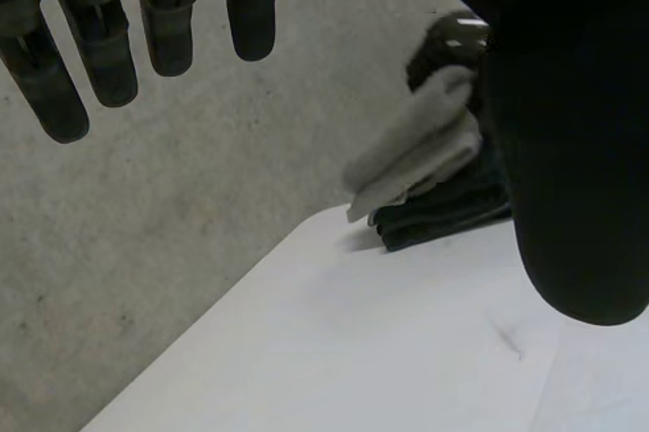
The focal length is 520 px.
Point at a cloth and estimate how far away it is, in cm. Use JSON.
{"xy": [432, 140], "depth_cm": 56.9}
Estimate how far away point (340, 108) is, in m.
1.140
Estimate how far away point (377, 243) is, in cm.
70.4
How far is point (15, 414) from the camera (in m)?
0.619
